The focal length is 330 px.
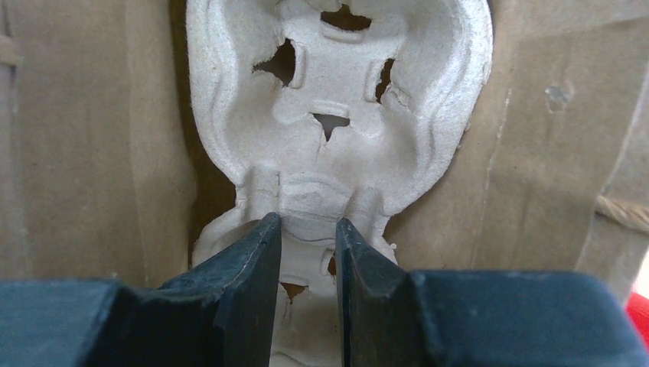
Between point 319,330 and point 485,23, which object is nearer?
point 485,23

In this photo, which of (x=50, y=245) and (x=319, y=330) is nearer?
(x=50, y=245)

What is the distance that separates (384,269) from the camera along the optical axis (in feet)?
0.276

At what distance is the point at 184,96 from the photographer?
13.2 centimetres

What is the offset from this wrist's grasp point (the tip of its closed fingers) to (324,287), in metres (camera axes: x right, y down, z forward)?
(0.008, 0.033, 0.010)

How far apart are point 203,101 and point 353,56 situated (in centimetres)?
7.1

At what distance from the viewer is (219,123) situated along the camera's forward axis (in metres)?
0.131

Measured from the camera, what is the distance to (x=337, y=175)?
0.146m

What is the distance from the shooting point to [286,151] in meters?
0.152

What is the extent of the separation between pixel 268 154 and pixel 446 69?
0.268ft

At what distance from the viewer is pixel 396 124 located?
0.490ft

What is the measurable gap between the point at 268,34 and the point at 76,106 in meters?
0.079

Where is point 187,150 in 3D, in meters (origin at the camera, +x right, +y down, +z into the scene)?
(-0.056, -0.013, 0.138)

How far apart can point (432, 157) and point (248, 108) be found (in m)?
0.080

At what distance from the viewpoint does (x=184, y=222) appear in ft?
0.466

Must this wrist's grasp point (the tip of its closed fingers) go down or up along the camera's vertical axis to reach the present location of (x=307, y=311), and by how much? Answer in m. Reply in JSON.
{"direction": "down", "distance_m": 0.046}

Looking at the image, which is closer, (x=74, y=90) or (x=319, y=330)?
(x=74, y=90)

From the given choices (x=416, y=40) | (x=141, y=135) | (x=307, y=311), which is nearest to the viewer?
(x=141, y=135)

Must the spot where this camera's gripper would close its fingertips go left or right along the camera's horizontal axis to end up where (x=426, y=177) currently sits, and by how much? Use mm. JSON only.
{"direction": "right", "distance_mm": 50}

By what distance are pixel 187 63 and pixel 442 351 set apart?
0.136 metres

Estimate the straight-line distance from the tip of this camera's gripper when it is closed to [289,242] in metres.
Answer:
0.013

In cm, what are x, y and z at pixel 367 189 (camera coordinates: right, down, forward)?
(2.0, 0.4, 14.5)

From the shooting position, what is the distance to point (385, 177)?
147 millimetres

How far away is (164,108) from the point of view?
121 mm

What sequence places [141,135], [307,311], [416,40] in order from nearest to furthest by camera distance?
[141,135] → [416,40] → [307,311]

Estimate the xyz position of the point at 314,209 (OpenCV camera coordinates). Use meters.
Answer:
(-0.003, 0.012, 0.145)

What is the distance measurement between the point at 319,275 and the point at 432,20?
4.73 inches
